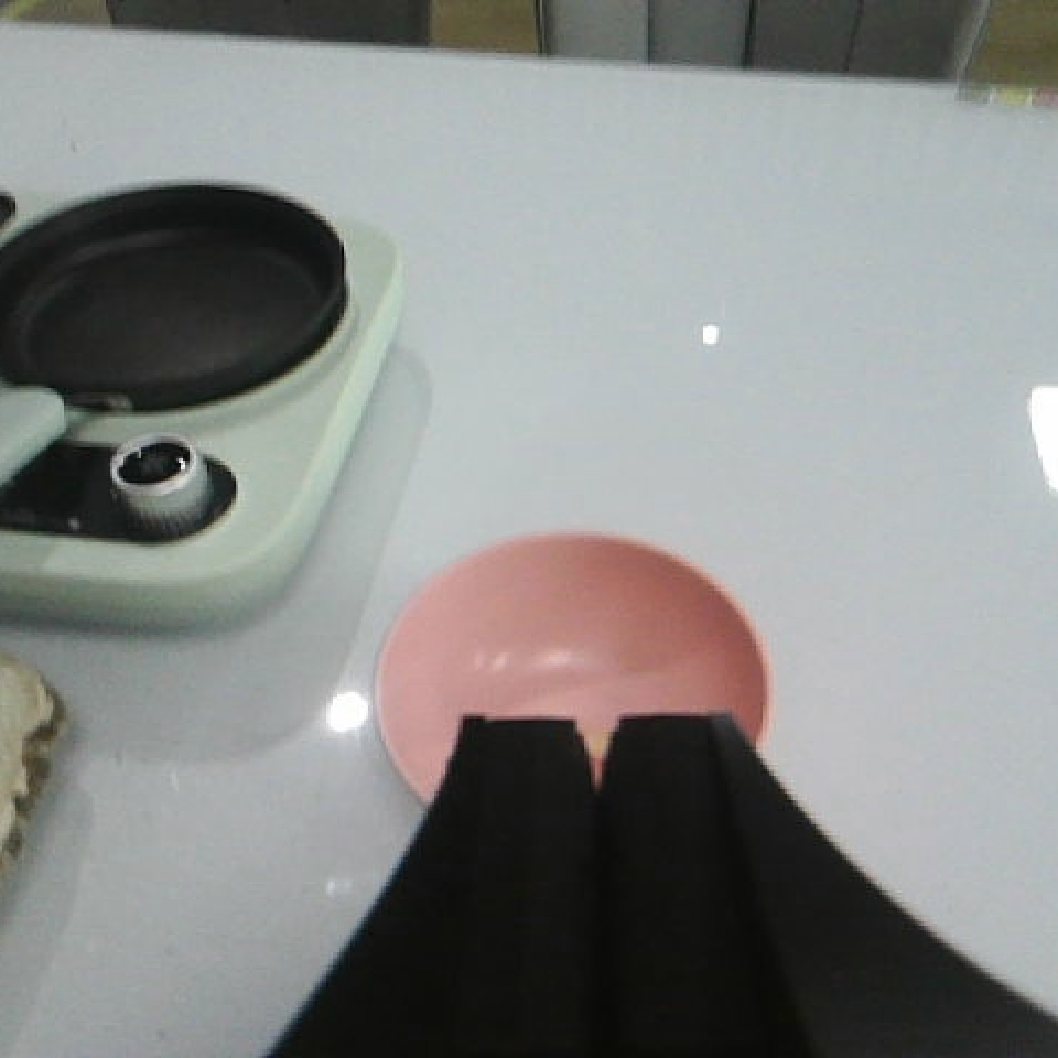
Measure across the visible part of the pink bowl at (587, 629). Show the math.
Real span ≈ 13.1 cm
Edge pixels: (378, 685), (747, 622)
Span in pixels = √((747 - 378)² + (685 - 622)²) = 374 px
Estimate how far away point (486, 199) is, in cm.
69.6
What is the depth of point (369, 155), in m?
0.73
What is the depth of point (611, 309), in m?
0.62
